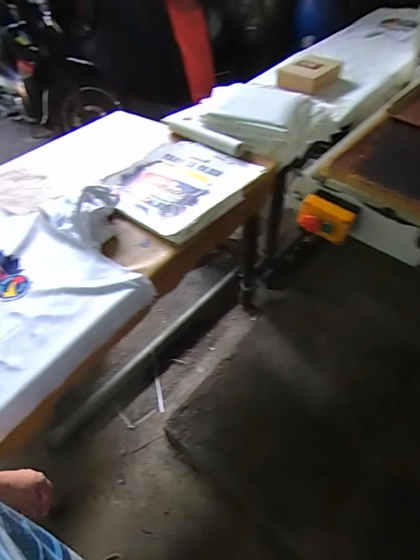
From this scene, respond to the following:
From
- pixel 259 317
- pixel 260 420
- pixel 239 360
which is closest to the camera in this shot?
pixel 260 420

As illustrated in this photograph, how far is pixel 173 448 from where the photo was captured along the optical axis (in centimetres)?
126.0

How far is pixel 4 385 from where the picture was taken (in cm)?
66.3

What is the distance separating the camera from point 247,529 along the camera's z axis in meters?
1.076

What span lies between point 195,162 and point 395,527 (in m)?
1.335

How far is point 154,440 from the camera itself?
4.235ft

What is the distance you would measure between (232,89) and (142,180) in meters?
0.662

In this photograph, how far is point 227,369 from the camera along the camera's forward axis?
1.409 metres

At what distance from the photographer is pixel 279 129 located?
1210 millimetres

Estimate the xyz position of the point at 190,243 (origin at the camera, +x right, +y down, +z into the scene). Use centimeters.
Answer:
(-4.9, -9.1, 90.8)

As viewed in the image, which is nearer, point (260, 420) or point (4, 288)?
point (4, 288)

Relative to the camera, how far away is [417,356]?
181.7cm

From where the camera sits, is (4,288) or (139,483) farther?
(139,483)

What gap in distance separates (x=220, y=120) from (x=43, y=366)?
37.45 inches

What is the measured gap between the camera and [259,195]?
110.7cm

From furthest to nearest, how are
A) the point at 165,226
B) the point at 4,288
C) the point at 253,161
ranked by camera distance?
the point at 253,161
the point at 165,226
the point at 4,288

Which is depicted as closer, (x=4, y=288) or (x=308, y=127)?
(x=4, y=288)

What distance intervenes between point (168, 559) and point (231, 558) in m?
0.186

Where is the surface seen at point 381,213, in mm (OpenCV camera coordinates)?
(366, -143, 769)

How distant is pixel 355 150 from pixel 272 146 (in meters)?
0.365

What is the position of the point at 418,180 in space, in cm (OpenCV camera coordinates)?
(53.8, -25.7, 92.9)

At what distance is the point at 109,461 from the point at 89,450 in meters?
0.092

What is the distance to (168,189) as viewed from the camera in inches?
41.44
